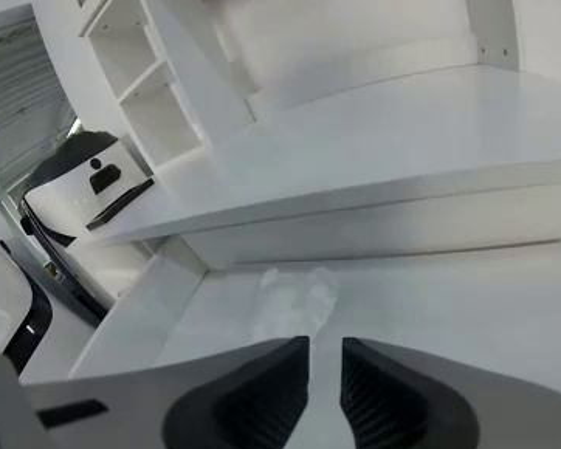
Hey, which is nearer the camera, point (330, 311) or point (343, 265)?
point (330, 311)
Locate the wad with one point.
(299, 293)
Say the depth of point (467, 245). (in m)
0.176
